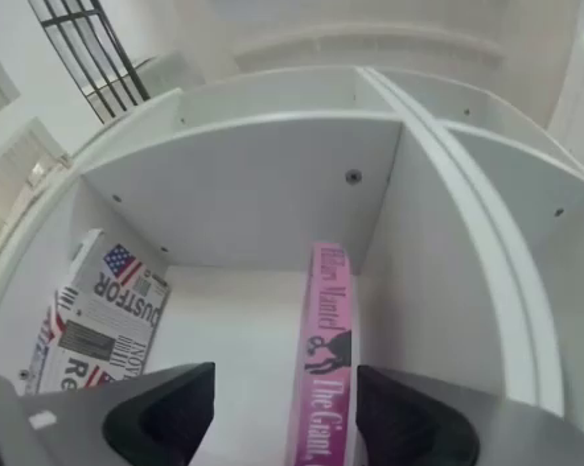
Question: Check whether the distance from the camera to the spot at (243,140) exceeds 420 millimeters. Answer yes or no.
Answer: No

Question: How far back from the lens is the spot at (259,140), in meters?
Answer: 0.173 meters

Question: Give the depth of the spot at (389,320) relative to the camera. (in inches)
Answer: 6.0 inches

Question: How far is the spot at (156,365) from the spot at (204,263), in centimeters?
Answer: 20.2 centimeters

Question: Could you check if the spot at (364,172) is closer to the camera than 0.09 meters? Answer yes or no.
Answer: No

